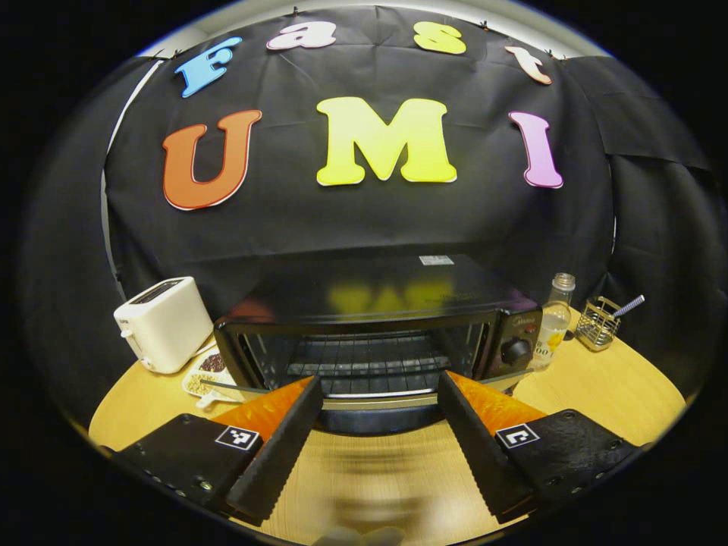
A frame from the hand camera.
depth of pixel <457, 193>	0.516 m
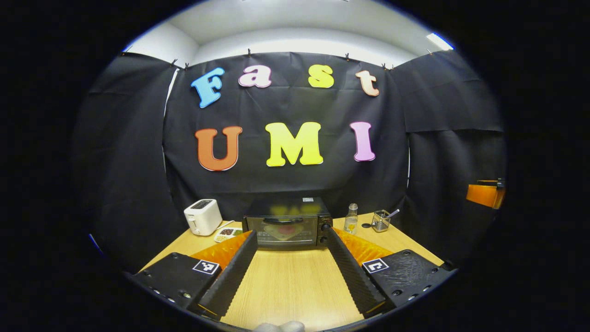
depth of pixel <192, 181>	0.733 m
